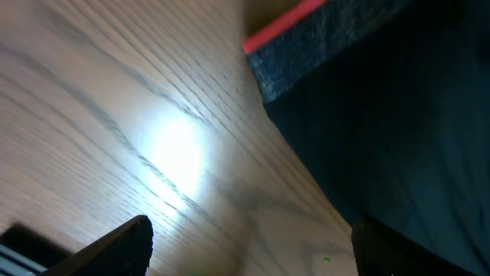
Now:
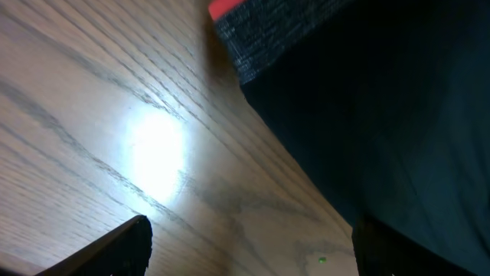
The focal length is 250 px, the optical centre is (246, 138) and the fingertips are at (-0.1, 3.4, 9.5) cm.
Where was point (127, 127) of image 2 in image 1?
[169, 132]
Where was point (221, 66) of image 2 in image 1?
[250, 87]
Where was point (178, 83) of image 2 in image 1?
[213, 99]
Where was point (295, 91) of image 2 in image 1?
[308, 110]
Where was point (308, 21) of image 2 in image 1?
[319, 56]
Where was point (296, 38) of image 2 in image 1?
[310, 68]
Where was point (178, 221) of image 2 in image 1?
[203, 215]
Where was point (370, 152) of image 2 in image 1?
[371, 165]
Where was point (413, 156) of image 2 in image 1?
[409, 170]
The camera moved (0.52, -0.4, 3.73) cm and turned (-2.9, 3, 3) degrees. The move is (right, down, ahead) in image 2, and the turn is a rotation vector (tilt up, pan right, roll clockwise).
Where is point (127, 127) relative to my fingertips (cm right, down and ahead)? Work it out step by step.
Same point in image 1: (169, 132)
Lens distortion: small
Without the rotation = (169, 132) rotated by (2.9, -3, -3) degrees = (154, 124)
Shift in x = 154 - 127 = 27 px
Pixels from centre = 154 - 246 = -92 px
Depth = (focal length * move right - pixels from centre * move ahead) / shift = (250 * 0.52 - (-92) * 3.73) / 27 = (130 - (-343.16)) / 27 = 473.16 / 27 = 17.5 cm
Right of the camera = (x - centre x) * depth / focal length = (127 - 246) * 17.5 / 250 = -8.3 cm
Down from the camera = (y - centre y) * depth / focal length = (127 - 138) * 17.5 / 250 = -0.8 cm
From the fingertips = (right, down, depth) - fingertips = (-8.3, -0.8, 17.5) - (-0.1, 3.4, 9.5) = (-8.2, -4.2, 8.0) cm
Between the fingers? no
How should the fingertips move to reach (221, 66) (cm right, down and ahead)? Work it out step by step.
Same point in image 1: (250, 87)
Lens distortion: small, but the parallax is too slight for a reliable depth
Estimated depth: about 16.1 cm
Right of the camera = (x - centre x) * depth / focal length = (221 - 246) * 16.1 / 250 = -1.6 cm
Down from the camera = (y - centre y) * depth / focal length = (66 - 138) * 16.1 / 250 = -4.6 cm
From the fingertips = (right, down, depth) - fingertips = (-1.6, -4.6, 16.1) - (-0.1, 3.4, 9.5) = (-1.5, -8.0, 6.6) cm
Between the fingers? no
